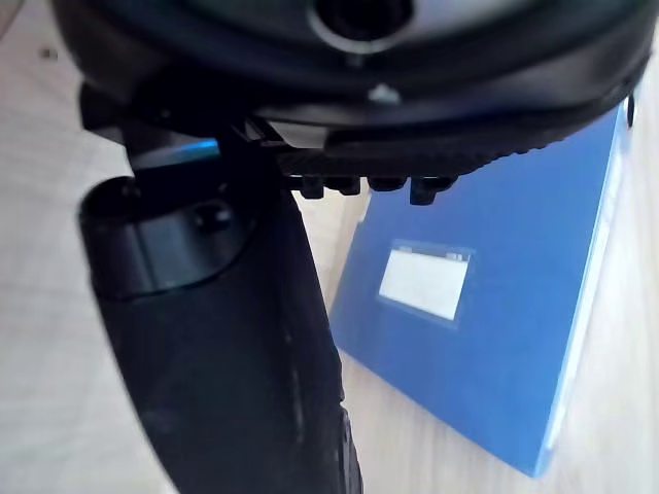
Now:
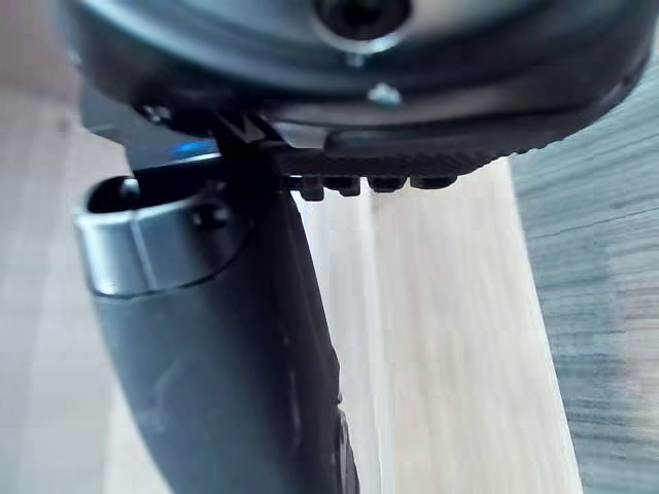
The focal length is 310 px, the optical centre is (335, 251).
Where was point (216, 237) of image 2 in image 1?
on the gripper
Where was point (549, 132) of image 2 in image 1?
on the gripper
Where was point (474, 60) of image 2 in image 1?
on the gripper
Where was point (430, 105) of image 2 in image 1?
on the gripper
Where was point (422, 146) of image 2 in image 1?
on the gripper
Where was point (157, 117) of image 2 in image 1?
on the gripper
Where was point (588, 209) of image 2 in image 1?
out of view
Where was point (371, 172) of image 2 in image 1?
on the gripper
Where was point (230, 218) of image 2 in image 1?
on the gripper
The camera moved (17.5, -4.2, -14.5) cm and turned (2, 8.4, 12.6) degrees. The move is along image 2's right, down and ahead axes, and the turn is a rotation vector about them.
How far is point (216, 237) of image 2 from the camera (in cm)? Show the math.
In image 1: it moves with the camera, so can't triangulate
Estimated depth ≈ 4.4 cm
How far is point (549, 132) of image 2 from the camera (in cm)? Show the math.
In image 1: it moves with the camera, so can't triangulate
Estimated depth ≈ 5.8 cm
